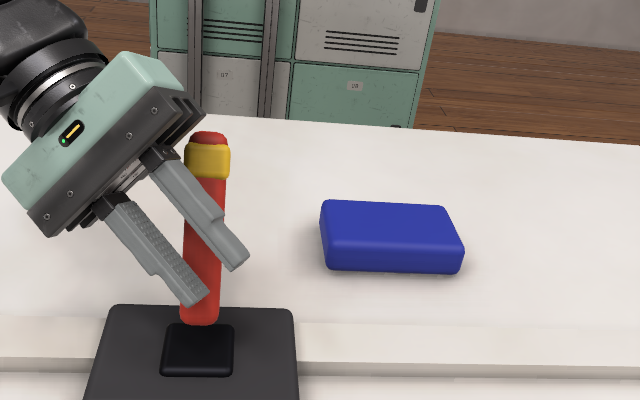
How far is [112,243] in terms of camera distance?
54.7 cm

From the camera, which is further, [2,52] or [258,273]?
[258,273]

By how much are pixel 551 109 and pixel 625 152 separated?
2757mm

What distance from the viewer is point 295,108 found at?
4.079 ft

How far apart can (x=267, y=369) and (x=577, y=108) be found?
11.575ft

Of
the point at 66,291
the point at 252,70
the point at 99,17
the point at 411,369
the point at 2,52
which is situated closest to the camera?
the point at 2,52

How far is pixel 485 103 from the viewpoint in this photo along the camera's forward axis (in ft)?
11.13

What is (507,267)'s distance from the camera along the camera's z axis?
59.0cm

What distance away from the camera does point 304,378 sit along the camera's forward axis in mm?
440

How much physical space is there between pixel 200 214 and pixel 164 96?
0.227ft

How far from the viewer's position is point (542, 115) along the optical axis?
334.1cm

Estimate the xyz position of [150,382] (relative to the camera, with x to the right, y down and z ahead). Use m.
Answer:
(-0.111, 0.119, 0.389)

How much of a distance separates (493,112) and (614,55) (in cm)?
200.4

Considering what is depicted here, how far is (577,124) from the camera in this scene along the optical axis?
3.29 metres

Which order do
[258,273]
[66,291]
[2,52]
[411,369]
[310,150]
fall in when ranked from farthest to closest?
[310,150], [258,273], [66,291], [411,369], [2,52]

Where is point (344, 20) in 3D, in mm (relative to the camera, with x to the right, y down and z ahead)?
(47, -348, 1154)

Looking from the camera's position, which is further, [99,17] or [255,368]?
[99,17]

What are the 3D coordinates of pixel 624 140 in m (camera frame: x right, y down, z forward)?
(1.623, -0.317, 3.174)

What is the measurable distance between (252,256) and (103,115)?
0.25 m

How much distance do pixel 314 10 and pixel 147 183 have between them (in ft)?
2.07

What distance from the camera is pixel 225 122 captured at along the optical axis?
79.3 centimetres

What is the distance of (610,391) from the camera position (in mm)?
466

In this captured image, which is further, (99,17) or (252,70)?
(99,17)
